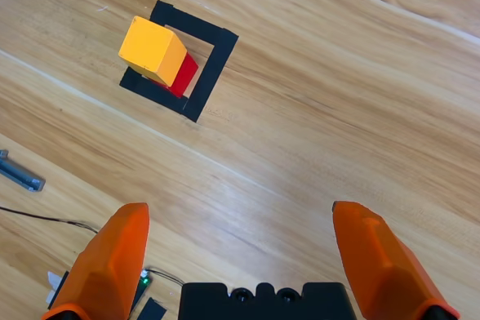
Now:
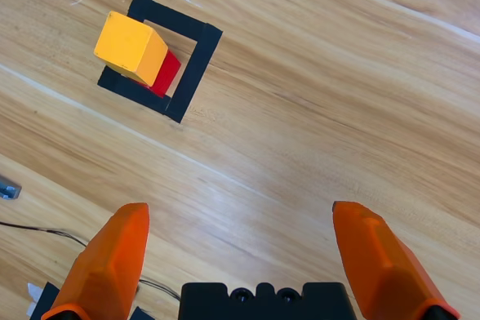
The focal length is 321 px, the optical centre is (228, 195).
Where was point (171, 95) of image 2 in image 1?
[188, 96]
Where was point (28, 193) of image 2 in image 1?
[52, 186]
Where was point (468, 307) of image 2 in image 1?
[473, 306]
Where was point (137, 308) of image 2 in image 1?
[150, 298]
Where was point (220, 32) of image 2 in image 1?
[236, 36]
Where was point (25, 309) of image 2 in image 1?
[45, 297]
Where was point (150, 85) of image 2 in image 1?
[169, 85]
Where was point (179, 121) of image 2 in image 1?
[195, 120]
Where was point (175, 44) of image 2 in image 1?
[193, 47]
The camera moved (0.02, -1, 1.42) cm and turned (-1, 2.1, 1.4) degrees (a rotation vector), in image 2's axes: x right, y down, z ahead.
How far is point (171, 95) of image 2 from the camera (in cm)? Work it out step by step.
In image 1: (188, 96)
Lens distortion: small
Without the rotation = (188, 96) rotated by (1, -2.1, -1.4) degrees = (173, 90)
Shift in y = 90 − 95 = -5 px, too small to triangulate
Depth ≈ 33.3 cm
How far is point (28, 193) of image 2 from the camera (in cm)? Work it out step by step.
In image 1: (52, 186)
Lens distortion: small
Without the rotation = (52, 186) rotated by (1, -2.1, -1.4) degrees = (36, 185)
Shift in x = 36 − 28 = 8 px, too small to triangulate
Depth ≈ 36.1 cm
